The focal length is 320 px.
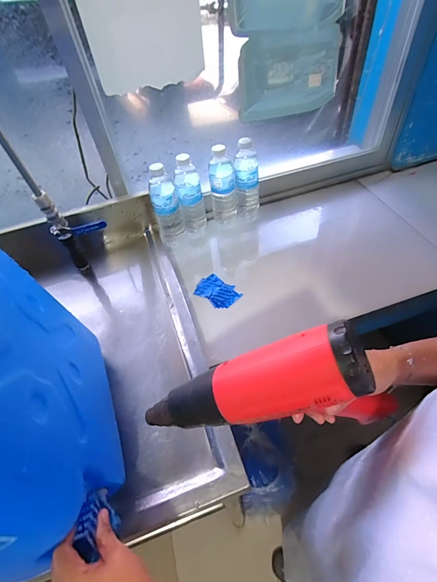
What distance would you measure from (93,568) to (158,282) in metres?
0.471

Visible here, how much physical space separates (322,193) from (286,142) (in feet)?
0.599

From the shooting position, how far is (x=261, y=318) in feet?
2.138

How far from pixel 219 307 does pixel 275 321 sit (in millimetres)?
123

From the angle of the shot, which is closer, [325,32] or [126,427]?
[126,427]

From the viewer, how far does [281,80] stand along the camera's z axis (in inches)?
26.83

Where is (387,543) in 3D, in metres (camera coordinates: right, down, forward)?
(0.127, 0.190, 0.241)

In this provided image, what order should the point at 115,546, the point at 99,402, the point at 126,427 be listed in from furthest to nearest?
the point at 126,427 → the point at 99,402 → the point at 115,546

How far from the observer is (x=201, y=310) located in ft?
2.245

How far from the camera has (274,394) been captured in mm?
307

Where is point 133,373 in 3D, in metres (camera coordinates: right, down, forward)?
(-0.151, 0.148, 0.572)

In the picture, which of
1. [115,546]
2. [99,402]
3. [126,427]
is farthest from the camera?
[126,427]

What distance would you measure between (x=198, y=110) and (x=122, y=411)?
142.6 centimetres

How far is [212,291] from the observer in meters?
0.711

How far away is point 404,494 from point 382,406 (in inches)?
5.54

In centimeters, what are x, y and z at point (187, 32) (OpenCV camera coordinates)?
(-5.8, -48.7, 60.5)

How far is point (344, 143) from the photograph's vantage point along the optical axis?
100.8cm

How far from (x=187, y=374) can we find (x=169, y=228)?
39.4 centimetres

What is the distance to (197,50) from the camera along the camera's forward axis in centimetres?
64.2

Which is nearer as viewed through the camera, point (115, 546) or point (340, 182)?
point (115, 546)

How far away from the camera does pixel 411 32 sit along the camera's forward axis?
695mm

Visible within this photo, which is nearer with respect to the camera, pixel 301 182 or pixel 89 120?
pixel 89 120

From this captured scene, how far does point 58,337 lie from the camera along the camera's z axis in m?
0.419
